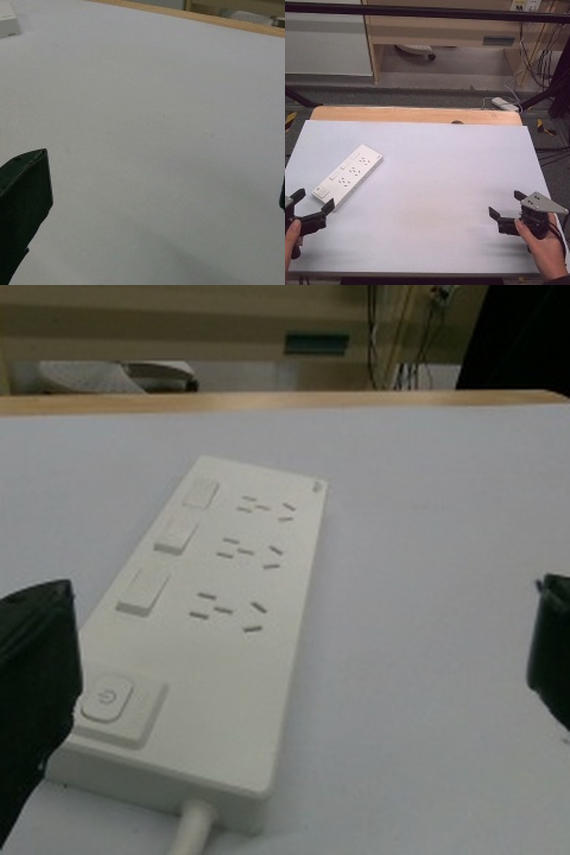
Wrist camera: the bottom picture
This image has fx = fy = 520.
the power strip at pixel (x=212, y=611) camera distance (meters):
0.22
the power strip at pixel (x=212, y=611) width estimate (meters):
0.08
